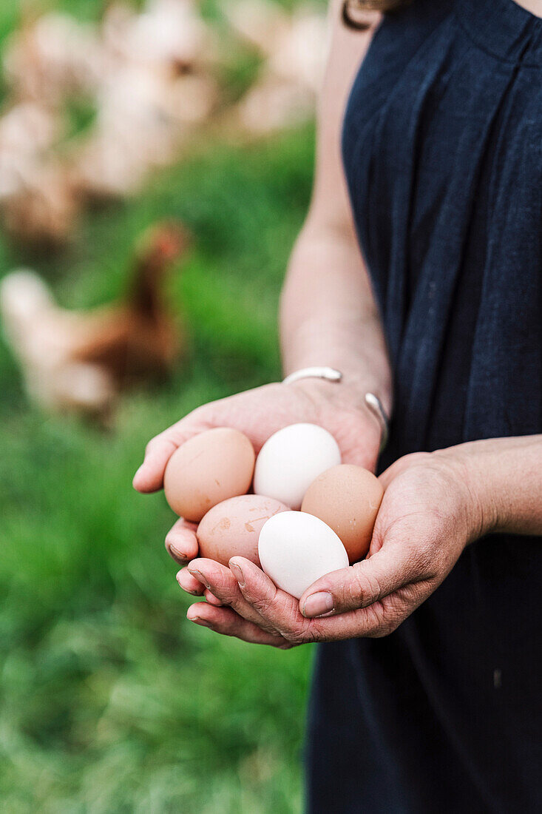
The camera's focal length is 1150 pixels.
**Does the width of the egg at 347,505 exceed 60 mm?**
No

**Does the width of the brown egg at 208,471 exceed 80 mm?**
No

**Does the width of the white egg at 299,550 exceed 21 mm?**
Yes

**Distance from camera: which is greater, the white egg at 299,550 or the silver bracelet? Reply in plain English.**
Given the white egg at 299,550 and the silver bracelet, the farther one from the lens is the silver bracelet.

